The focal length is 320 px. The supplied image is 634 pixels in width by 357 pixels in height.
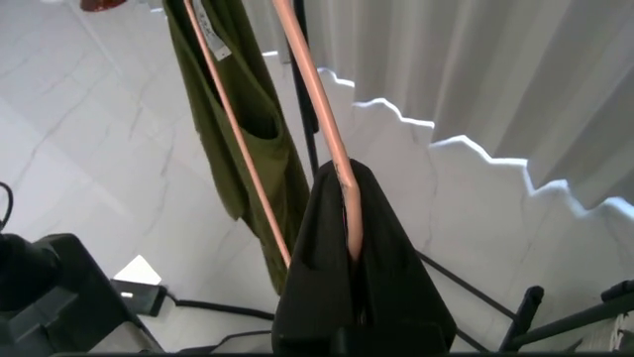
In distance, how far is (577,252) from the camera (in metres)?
1.072

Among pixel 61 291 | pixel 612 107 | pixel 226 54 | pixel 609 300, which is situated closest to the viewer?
pixel 226 54

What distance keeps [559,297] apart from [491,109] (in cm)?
66.7

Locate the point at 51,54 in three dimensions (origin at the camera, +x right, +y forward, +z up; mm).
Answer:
(-1799, 2159, 861)

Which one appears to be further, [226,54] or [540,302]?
[540,302]

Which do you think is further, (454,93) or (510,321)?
(454,93)

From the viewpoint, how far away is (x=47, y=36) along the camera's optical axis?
2.319m

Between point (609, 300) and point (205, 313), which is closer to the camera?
point (609, 300)

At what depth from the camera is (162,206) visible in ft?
4.409

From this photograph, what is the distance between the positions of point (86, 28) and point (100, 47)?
1.202 ft

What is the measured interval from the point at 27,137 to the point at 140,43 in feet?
3.010

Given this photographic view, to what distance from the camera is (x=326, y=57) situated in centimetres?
161.9

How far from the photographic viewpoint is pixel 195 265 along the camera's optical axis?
1178 mm

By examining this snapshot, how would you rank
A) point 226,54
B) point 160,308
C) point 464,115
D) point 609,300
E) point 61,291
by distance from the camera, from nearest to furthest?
point 226,54 → point 61,291 → point 609,300 → point 160,308 → point 464,115

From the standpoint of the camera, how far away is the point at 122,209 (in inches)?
53.09

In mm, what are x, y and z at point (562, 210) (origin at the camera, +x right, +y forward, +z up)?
(910, 1160, -113)

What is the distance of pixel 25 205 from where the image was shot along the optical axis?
54.89 inches

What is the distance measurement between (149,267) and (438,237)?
1067mm

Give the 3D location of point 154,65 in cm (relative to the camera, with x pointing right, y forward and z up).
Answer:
(-99.7, 197.8, 70.9)

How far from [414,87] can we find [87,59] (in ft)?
6.853

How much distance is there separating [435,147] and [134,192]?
132.9 centimetres

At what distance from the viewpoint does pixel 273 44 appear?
1.737 metres

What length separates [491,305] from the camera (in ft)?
3.301
